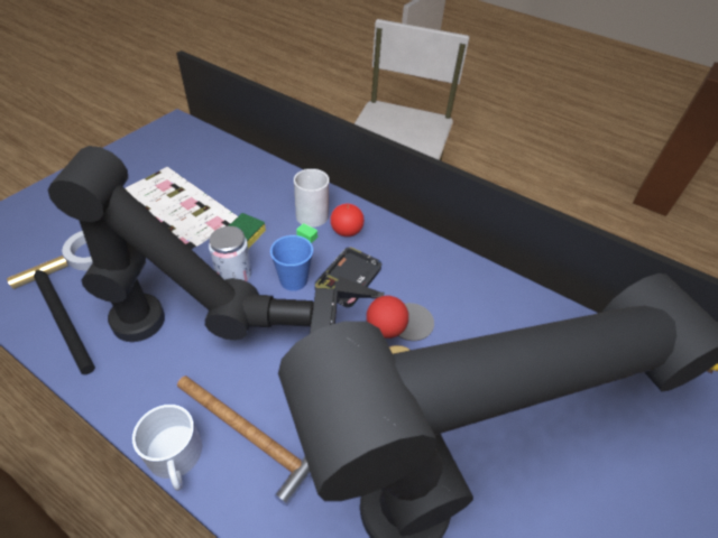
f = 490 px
camera-to-mug at (311, 201) distance - 1138 mm
the point at (522, 348) camera distance - 498 mm
distance to the hammer at (252, 437) minus distance to the point at (360, 481) - 413 mm
true distance the point at (365, 202) to the hammer at (252, 437) - 666 mm
which nearer the point at (416, 472) or the point at (365, 202) - The point at (416, 472)
depth to the point at (684, 146) - 2447 mm
the point at (422, 138) z distance from camera - 2286 mm
depth to the point at (614, 388) - 943 mm
